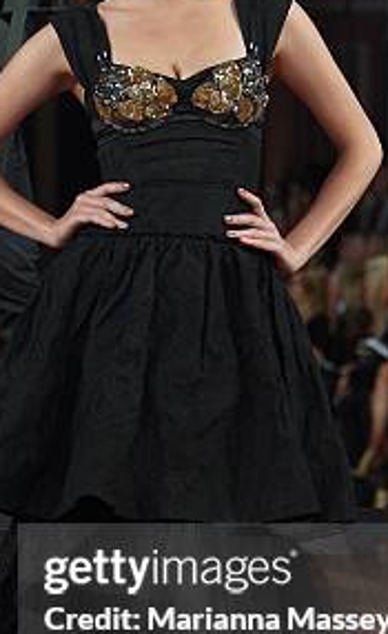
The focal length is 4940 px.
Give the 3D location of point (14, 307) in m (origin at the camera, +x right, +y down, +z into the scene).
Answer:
(-0.33, -0.02, 9.01)

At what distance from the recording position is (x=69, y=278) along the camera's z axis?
5991mm

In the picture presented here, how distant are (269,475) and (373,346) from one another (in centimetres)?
1067

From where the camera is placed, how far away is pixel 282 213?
69.6 ft

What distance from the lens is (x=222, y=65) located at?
605cm

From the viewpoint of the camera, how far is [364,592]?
1256cm

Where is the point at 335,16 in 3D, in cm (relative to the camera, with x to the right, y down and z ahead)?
(71, -151, 2484)

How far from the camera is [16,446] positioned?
600 centimetres

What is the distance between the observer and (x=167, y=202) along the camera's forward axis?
19.6 ft

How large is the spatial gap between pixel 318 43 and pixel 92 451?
2.43ft

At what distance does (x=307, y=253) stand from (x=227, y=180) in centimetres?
14

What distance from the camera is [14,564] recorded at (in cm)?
607

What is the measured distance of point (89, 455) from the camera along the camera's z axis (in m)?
5.85

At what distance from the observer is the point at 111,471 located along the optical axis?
5.84 meters

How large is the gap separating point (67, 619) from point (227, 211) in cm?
53

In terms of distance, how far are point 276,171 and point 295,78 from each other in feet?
65.5

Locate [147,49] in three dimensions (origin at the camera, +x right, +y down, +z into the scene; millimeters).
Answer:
(-57, -327, 6045)

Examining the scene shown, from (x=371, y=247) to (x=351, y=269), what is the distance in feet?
0.38
